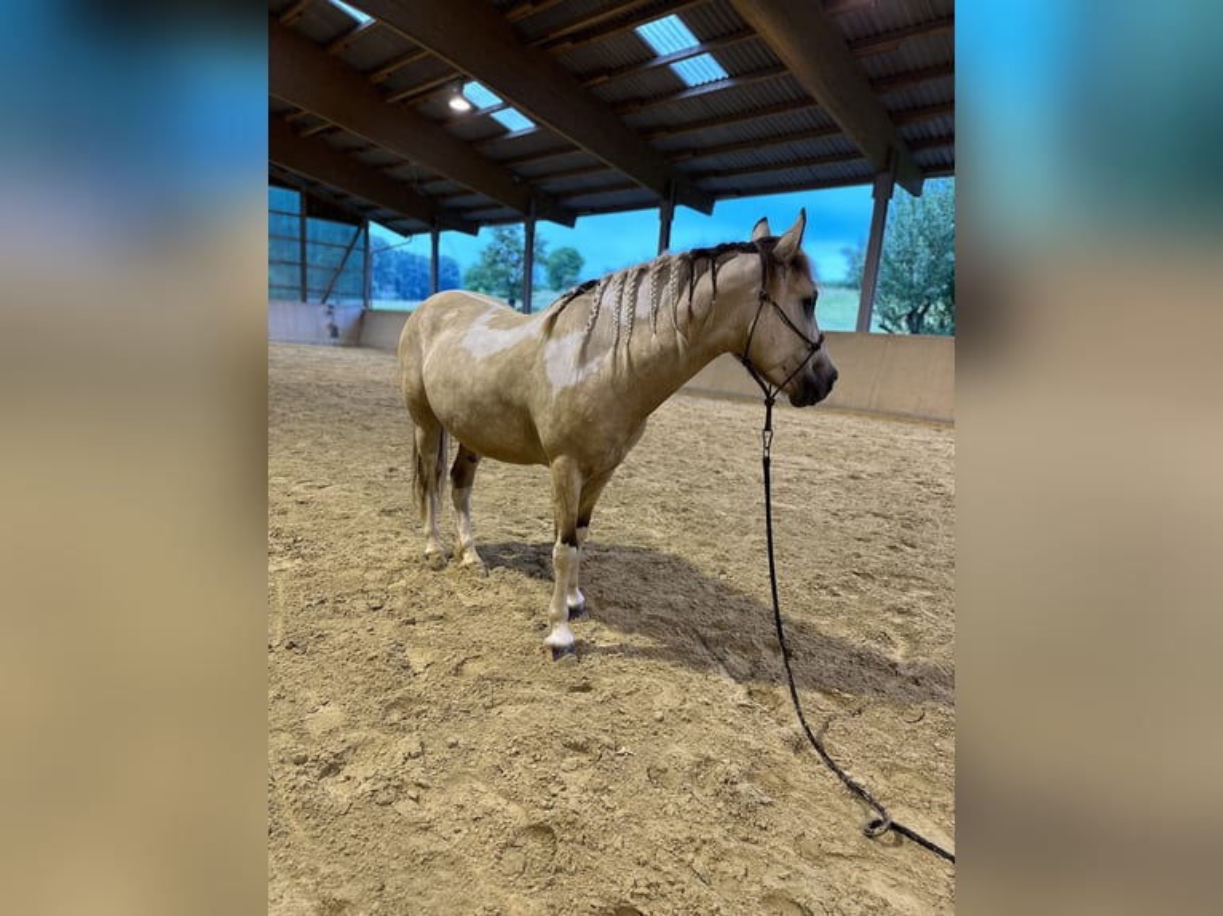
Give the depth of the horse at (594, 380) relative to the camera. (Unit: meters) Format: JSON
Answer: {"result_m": 2.88}
